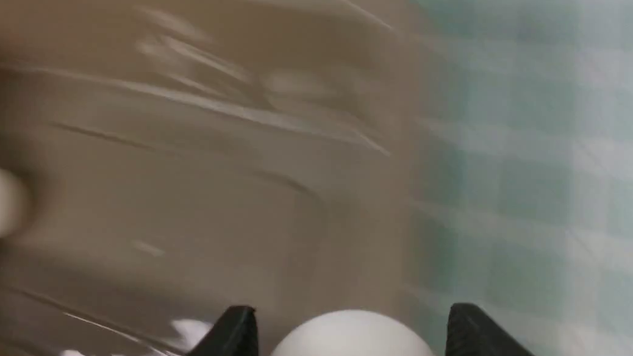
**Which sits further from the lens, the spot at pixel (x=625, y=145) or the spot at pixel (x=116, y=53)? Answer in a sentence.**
When the spot at pixel (x=116, y=53) and the spot at pixel (x=625, y=145) are compared by camera distance, the farther is the spot at pixel (x=116, y=53).

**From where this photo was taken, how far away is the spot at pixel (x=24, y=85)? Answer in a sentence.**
The spot at pixel (x=24, y=85) appears at a camera distance of 33.3cm.

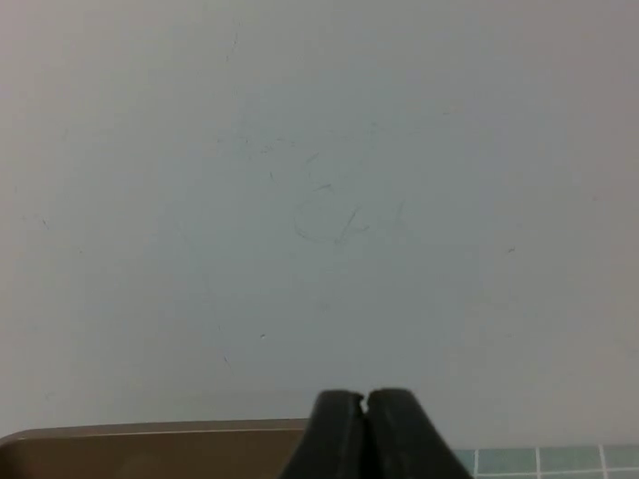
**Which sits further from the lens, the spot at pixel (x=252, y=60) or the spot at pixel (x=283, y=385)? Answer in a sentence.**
When the spot at pixel (x=283, y=385) and the spot at pixel (x=252, y=60) are compared by camera distance, the farther is the spot at pixel (x=283, y=385).

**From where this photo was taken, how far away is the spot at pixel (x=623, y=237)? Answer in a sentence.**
The spot at pixel (x=623, y=237) appears at a camera distance of 58.3cm.

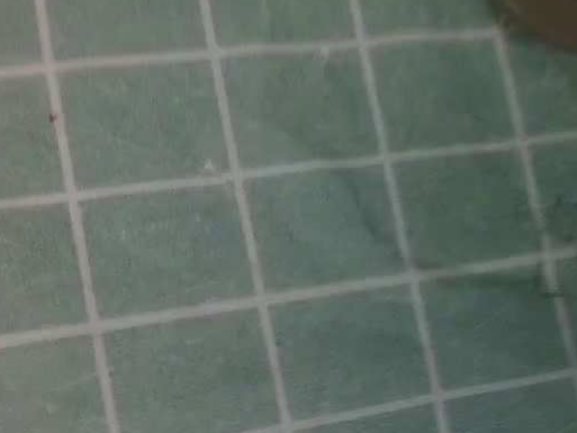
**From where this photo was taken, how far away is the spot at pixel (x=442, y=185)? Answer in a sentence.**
The spot at pixel (x=442, y=185) appears at a camera distance of 33.0cm.

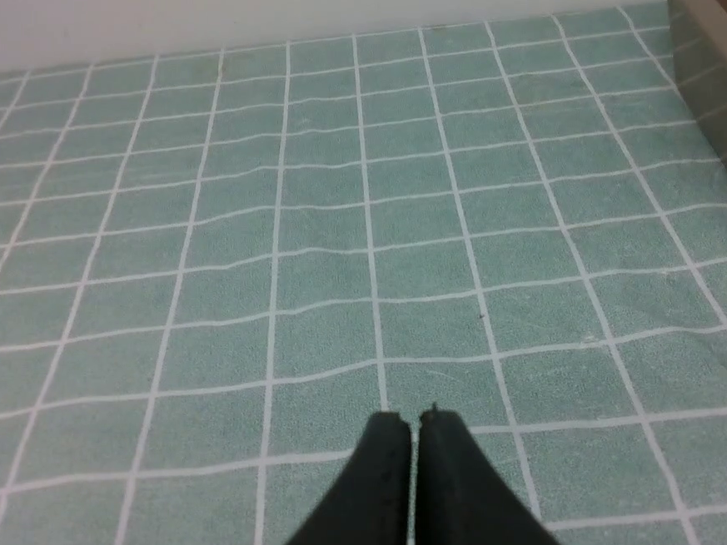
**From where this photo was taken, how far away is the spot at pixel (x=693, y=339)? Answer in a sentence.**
The spot at pixel (x=693, y=339) appears at a camera distance of 30.4cm.

